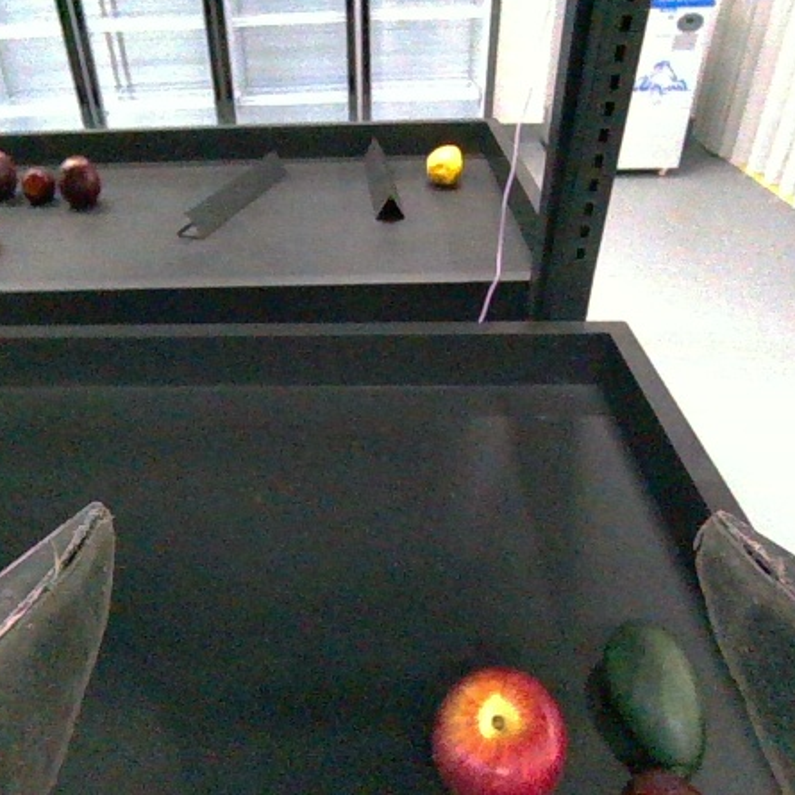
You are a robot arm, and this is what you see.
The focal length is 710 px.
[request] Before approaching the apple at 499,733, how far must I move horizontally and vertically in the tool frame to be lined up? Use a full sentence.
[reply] In the tool frame, pointing the fingers straight at the apple at 499,733 calls for a shift of 8.1 cm to the right and 31.9 cm down.
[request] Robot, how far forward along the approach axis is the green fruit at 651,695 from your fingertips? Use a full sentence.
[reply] The gripper's remaining advance to be level with the green fruit at 651,695 is 21.4 cm.
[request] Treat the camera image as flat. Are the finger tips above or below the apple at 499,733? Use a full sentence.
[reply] In the camera image, the finger tips are above the apple at 499,733.
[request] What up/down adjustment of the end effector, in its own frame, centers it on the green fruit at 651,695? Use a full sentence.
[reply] The up/down offset of the green fruit at 651,695 from the tool axis, in the tool frame, is 33.6 cm down.
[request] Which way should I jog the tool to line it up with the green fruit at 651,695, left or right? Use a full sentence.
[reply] Horizontally, the green fruit at 651,695 is offset from the gripper to the right.
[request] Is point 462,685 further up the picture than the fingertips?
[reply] No.
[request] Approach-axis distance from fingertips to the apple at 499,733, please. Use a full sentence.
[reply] The gripper's remaining advance to be level with the apple at 499,733 is 17.7 cm.
